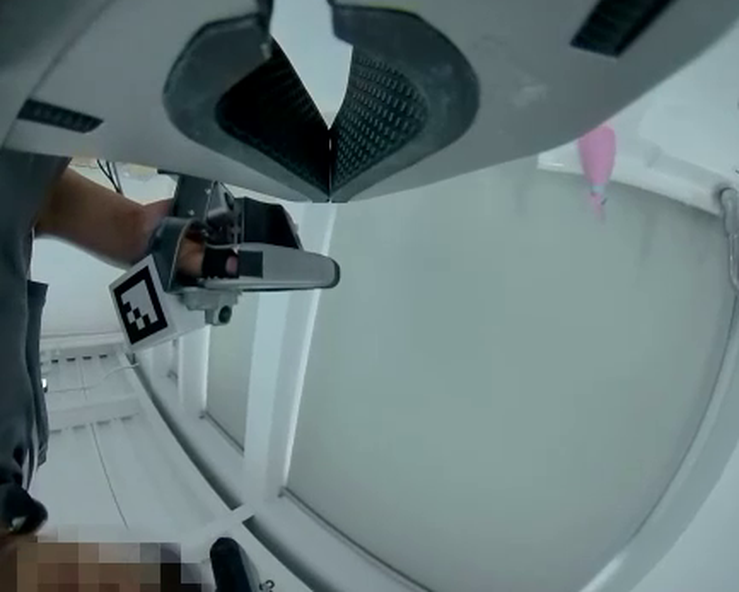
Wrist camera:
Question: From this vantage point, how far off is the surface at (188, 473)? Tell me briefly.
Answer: Roughly 1243 millimetres.

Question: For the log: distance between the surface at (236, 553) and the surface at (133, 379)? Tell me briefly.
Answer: The distance is about 2312 millimetres.

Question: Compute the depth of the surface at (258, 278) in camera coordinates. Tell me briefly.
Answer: About 187 millimetres from the camera.

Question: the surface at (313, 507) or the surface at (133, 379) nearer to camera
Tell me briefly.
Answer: The surface at (313, 507) is nearer the lens.

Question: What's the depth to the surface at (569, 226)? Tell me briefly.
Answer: That's 709 millimetres.

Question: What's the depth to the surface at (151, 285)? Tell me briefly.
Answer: Approximately 167 millimetres.

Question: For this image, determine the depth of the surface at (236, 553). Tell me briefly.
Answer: Roughly 825 millimetres from the viewpoint.

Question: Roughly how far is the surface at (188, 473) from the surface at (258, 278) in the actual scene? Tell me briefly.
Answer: They're about 1957 millimetres apart.

